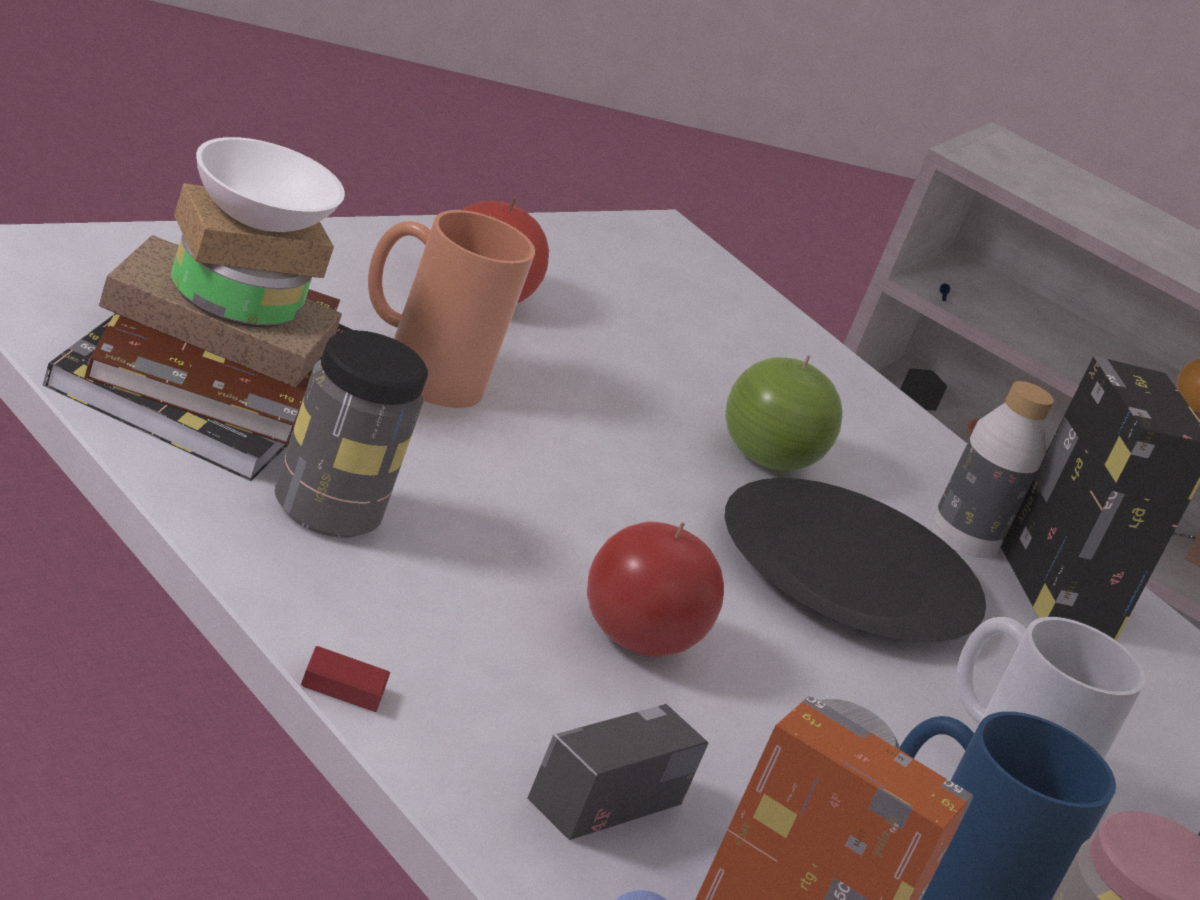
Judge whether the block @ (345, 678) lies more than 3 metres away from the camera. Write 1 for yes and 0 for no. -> 0
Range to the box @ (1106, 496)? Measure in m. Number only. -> 1.64
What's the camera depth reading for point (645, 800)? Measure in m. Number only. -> 1.33
